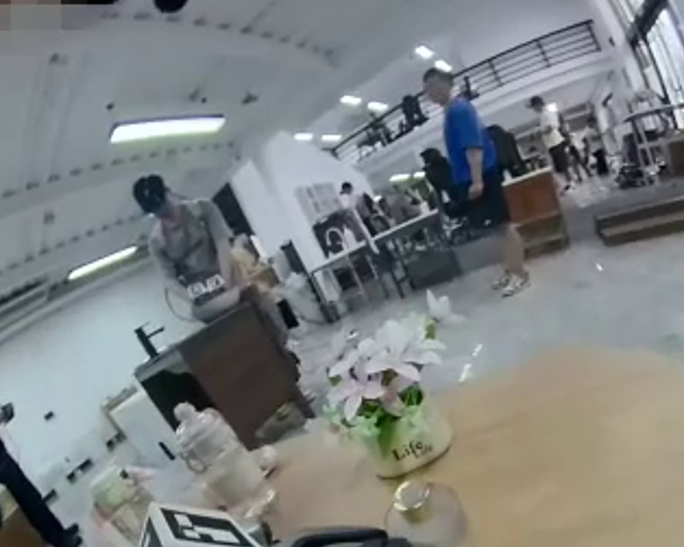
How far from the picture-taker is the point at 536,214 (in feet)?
8.93

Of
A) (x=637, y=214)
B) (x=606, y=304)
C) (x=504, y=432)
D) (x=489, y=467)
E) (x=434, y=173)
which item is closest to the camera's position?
(x=489, y=467)

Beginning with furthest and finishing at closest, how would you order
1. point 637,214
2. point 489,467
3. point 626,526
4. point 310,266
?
point 310,266 → point 637,214 → point 489,467 → point 626,526

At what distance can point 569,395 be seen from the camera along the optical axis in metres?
0.34

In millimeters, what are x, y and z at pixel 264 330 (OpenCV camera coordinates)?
(-399, 276, 1681)

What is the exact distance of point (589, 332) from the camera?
119.9 cm

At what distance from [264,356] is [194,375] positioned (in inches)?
15.01

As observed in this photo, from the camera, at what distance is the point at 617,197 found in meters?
2.61

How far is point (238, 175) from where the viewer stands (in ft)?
15.00

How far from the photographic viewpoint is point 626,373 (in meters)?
0.32

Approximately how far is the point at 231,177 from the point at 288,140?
908 mm

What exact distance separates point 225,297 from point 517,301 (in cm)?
171.1

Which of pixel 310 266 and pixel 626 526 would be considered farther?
pixel 310 266

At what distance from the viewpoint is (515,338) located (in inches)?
58.49

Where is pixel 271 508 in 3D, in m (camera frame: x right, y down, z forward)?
(-0.120, 0.344, 0.413)

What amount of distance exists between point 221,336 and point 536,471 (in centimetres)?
144.6

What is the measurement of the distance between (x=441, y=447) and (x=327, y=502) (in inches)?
6.87

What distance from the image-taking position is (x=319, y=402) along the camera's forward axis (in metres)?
1.94

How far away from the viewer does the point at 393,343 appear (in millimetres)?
352

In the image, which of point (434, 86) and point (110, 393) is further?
point (110, 393)

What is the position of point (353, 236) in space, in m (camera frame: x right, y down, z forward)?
(0.140, -0.450, 4.109)

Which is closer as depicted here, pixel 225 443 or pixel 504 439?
pixel 504 439

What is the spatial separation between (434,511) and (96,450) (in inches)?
216.05
